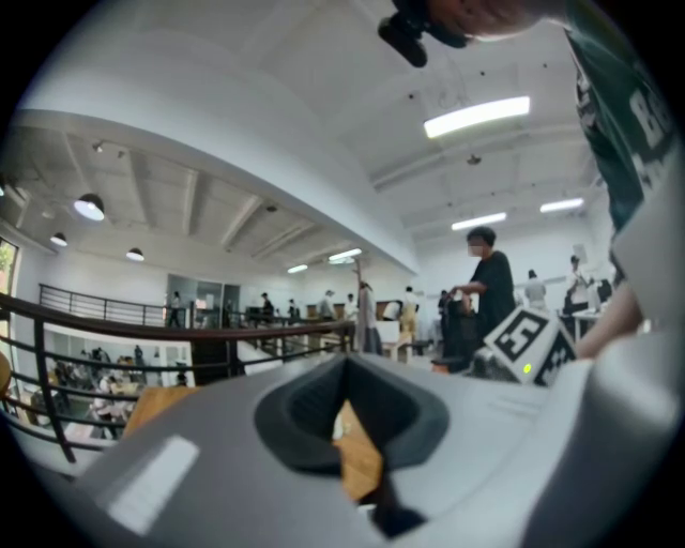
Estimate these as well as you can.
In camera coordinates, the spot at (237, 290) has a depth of 5.14 m.
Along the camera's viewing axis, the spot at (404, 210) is 3.73 m out.
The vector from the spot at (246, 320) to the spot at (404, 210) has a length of 5.02 m.
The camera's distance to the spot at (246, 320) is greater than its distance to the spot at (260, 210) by 0.56 m.
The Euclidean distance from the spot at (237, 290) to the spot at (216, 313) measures 1.06 m.
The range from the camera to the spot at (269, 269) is 5.95 m.
